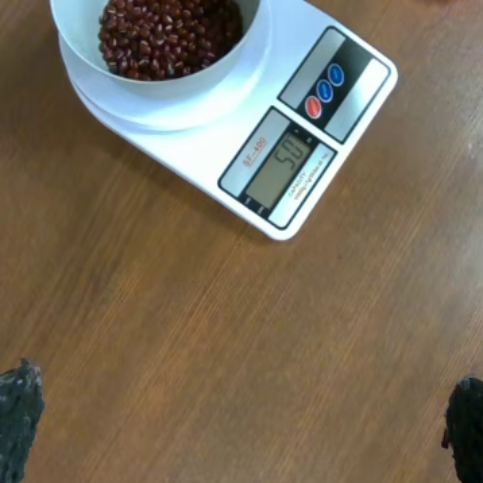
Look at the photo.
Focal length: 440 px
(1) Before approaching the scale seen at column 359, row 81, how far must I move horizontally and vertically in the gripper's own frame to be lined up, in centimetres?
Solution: Go 7.6 cm to the right and 3.9 cm up.
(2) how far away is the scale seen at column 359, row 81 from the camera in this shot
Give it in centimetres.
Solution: About 30.6 cm from the camera.
